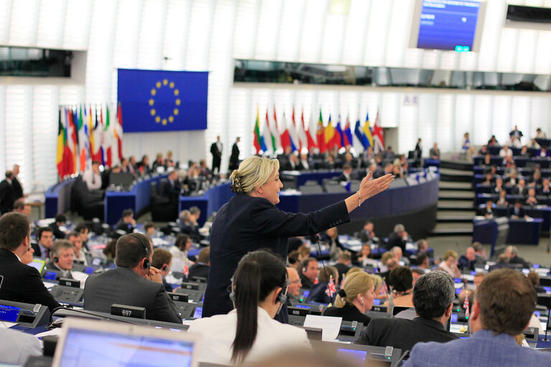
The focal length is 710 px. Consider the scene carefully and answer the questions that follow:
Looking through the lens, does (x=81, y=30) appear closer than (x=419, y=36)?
No

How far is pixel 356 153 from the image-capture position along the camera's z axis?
76.4 feet

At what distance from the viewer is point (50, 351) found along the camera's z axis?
6.07 feet

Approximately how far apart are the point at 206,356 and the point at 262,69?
64.7 feet

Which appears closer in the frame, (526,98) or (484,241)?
(484,241)

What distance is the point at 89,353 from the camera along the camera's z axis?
1.47 meters

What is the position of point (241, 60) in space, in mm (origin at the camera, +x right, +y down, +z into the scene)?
(-1000, -3612, 20969)

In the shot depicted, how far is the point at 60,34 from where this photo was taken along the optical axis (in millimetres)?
16312

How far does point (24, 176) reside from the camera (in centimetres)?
1561

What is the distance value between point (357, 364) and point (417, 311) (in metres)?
1.89

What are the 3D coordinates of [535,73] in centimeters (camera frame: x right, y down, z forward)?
(926, -392, 2544)

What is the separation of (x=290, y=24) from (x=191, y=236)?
11.6m

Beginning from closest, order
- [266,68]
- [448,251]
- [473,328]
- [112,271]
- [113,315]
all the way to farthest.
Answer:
1. [473,328]
2. [113,315]
3. [112,271]
4. [448,251]
5. [266,68]

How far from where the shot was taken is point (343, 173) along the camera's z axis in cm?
1594

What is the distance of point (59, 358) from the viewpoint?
1.46m

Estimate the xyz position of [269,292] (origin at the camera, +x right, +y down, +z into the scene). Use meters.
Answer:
(-0.02, 0.35, 2.33)

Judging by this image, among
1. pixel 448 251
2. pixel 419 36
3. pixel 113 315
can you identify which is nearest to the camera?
pixel 113 315

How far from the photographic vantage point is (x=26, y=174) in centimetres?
1565

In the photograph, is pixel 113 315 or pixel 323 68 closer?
pixel 113 315

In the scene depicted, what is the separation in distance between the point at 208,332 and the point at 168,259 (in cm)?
343

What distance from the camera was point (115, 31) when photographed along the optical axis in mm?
17719

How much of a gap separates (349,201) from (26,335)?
1.44m

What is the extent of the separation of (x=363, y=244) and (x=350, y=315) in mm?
7435
